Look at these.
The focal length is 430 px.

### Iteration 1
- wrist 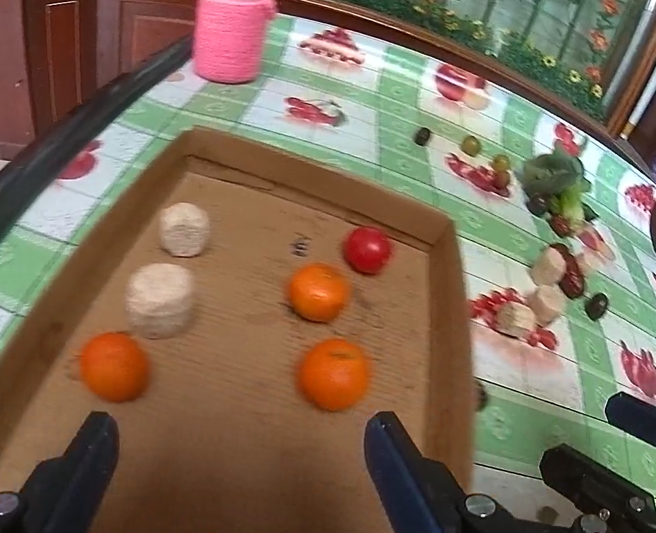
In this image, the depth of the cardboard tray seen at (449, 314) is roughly 25.4 cm.
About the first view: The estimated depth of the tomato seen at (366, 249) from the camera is 26.5 cm.
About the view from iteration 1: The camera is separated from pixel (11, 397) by 13.9 cm.

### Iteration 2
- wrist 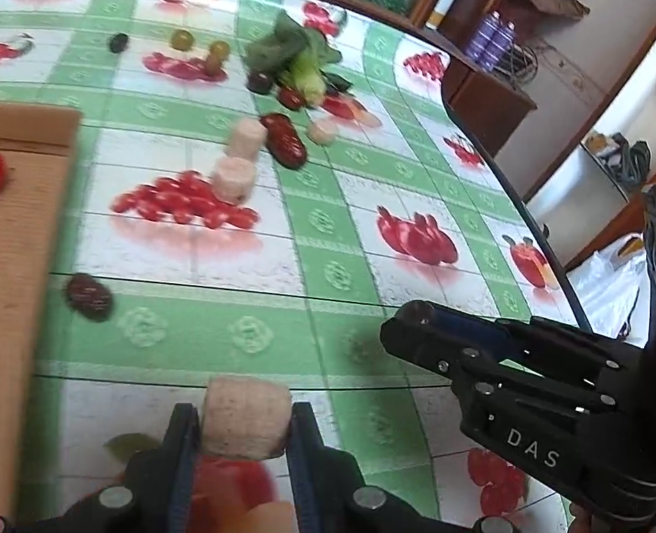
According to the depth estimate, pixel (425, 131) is 54.3 cm from the camera.
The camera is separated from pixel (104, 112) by 28.3 cm.

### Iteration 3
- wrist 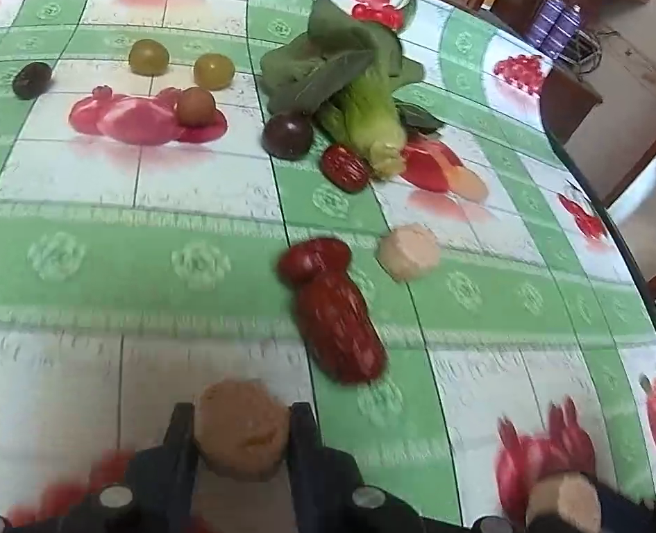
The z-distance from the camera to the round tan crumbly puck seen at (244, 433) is 9.4 cm.

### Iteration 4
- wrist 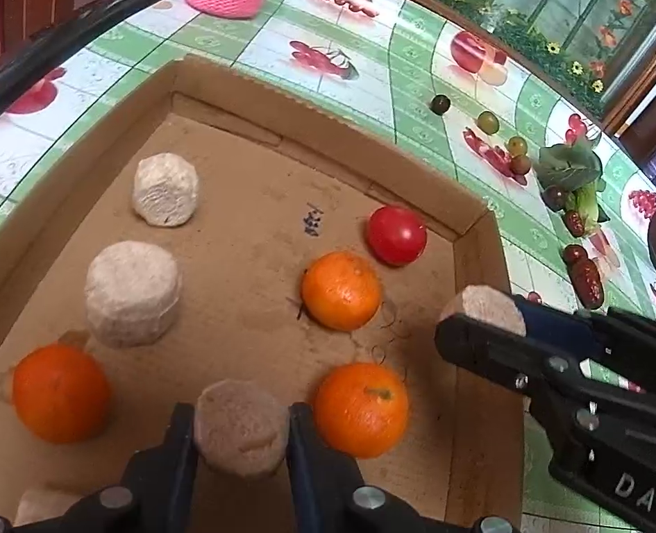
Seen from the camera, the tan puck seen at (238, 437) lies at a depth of 9.3 cm.
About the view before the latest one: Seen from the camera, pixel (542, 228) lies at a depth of 30.1 cm.
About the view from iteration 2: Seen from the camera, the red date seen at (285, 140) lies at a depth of 32.1 cm.
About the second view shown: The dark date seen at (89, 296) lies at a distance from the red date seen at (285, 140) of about 20.0 cm.
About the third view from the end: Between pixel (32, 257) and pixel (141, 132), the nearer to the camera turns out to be pixel (32, 257).
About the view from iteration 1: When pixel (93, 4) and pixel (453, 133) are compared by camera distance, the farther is pixel (93, 4).
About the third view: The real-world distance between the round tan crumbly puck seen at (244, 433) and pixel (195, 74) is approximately 21.9 cm.
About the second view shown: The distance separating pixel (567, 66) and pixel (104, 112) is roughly 173.6 cm.
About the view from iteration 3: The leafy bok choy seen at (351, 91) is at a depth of 22.6 cm.
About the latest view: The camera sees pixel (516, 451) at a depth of 15.2 cm.
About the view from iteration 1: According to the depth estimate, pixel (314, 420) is 19.7 cm from the camera.
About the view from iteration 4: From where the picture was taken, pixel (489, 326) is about 14.0 cm away.
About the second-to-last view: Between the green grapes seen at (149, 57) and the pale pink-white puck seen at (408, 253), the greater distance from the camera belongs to the green grapes.
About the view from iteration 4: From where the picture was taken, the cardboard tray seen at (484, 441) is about 16.9 cm away.
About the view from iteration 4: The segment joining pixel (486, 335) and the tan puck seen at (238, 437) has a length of 8.8 cm.
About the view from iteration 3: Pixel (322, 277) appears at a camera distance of 15.4 cm.
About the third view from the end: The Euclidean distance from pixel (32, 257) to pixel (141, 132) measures 14.2 cm.
